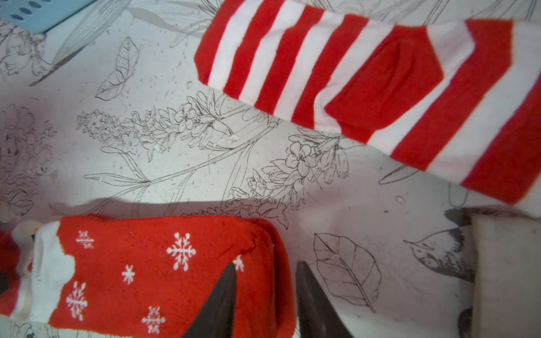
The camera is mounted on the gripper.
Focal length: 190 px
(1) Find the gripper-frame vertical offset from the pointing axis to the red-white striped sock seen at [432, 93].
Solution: 7.6 centimeters up
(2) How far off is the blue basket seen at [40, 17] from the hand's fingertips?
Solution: 34.0 centimeters
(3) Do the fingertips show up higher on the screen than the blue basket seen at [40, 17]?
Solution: no
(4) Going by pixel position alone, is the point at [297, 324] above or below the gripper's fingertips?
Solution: below
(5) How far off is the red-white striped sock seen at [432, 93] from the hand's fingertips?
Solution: 12.0 centimeters
